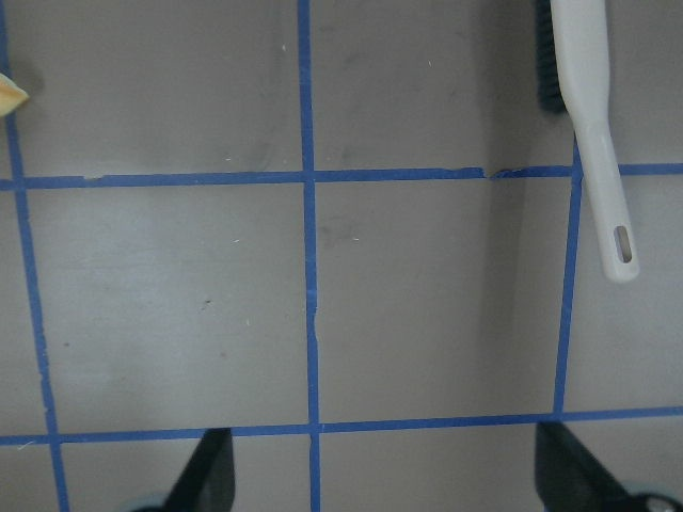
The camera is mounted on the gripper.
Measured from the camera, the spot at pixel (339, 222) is 43.7 cm away.
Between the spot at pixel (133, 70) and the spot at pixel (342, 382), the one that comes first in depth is the spot at pixel (133, 70).
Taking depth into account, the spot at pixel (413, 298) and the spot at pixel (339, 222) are 9.7 cm apart.
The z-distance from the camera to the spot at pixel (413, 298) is 45.4 cm.
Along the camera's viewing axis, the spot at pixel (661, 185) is 44.3 cm out.
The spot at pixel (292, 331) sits 45.5 cm from the camera.
